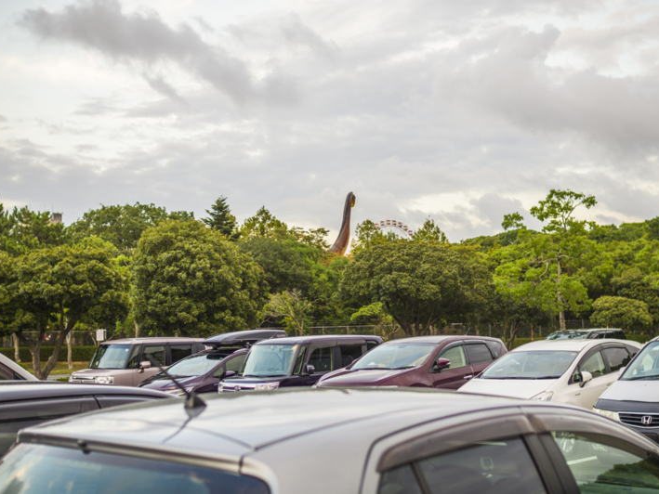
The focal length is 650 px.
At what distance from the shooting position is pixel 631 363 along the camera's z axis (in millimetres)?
9506

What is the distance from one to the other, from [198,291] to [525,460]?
33.4 m

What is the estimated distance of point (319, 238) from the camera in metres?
72.5

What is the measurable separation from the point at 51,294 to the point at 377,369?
1961 centimetres

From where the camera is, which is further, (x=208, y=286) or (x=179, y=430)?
(x=208, y=286)

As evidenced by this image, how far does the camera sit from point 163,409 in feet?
7.53

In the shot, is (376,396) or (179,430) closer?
(179,430)

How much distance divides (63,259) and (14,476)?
90.5ft

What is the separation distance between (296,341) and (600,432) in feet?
36.4

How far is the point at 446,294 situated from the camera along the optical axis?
41.6 meters

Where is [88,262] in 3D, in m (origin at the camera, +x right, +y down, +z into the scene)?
(-10.38, 0.66, 28.30)

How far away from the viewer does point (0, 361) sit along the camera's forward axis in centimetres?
596

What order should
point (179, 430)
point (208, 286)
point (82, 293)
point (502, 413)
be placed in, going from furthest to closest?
point (208, 286) → point (82, 293) → point (502, 413) → point (179, 430)

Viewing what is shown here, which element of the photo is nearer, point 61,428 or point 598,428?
point 61,428

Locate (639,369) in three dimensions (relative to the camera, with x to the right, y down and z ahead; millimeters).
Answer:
(4519, 1786, 9388)

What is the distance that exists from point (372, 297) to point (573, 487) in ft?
130

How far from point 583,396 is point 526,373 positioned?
92 cm

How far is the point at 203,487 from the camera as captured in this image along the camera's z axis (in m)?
1.69

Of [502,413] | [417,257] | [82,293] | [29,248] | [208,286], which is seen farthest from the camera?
[29,248]

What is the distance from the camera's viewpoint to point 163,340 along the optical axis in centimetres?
1819

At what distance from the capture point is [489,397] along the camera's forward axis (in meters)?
2.67

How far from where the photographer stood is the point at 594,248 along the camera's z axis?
37025 mm

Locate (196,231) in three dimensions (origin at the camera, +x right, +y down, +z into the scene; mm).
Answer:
(-7619, -877, 37472)
